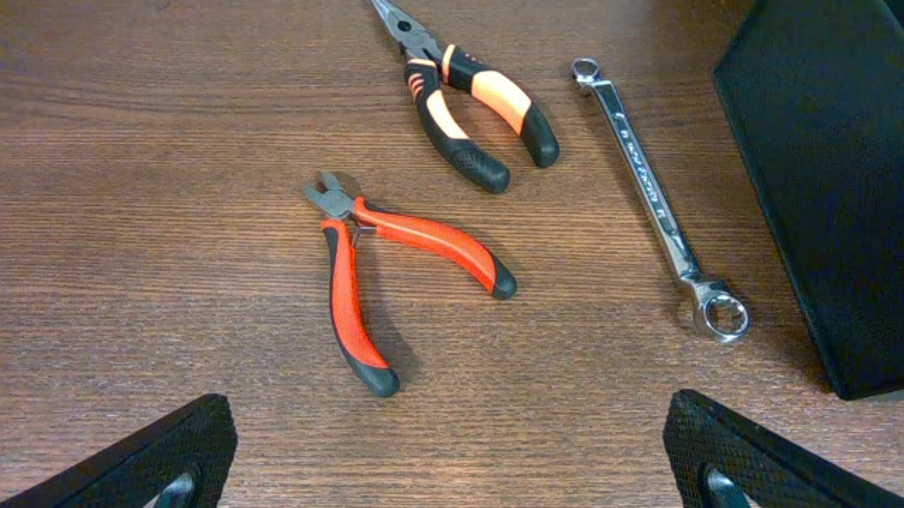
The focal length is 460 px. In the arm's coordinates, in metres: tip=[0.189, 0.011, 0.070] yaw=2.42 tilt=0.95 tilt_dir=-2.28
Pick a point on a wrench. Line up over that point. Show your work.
Wrench: at (716, 304)
Going straight down, the gripper lands at: (453, 453)
Gap right in the picture ≈ 0.109 m
Gap up in the picture ≈ 0.057 m
Picture right, in the arm's axes = (cos(yaw), sin(yaw)) = (cos(2.42), sin(2.42)) = (-0.751, 0.661)
Picture up, in the arm's axes = (-sin(yaw), cos(yaw)) = (-0.661, -0.751)
Move = gap right × picture right + gap up × picture up = 0.109 × (-0.751, 0.661) + 0.057 × (-0.661, -0.751) = (-0.120, 0.029) m
New position = tip + move = (0.189, 0.011) + (-0.120, 0.029) = (0.069, 0.040) m
Length of the move = √((-0.120)² + 0.029²) = 0.123 m
Already lined up (within 0.02 m)? 0.123 ≥ 0.02, so no
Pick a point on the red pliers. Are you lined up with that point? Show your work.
Red pliers: at (421, 233)
Going straight down, the gripper lands at: (453, 453)
Gap right in the picture ≈ -0.014 m
Gap up in the picture ≈ 0.087 m
Picture right, in the arm's axes = (cos(yaw), sin(yaw)) = (cos(2.42), sin(2.42)) = (-0.751, 0.661)
Picture up, in the arm's axes = (-sin(yaw), cos(yaw)) = (-0.661, -0.751)
Move = gap right × picture right + gap up × picture up = -0.014 × (-0.751, 0.661) + 0.087 × (-0.661, -0.751) = (-0.047, -0.075) m
New position = tip + move = (0.189, 0.011) + (-0.047, -0.075) = (0.142, -0.064) m
Length of the move = √((-0.047)² + (-0.075)²) = 0.089 m
Lined up (within 0.02 m)? 0.089 ≥ 0.02, so no
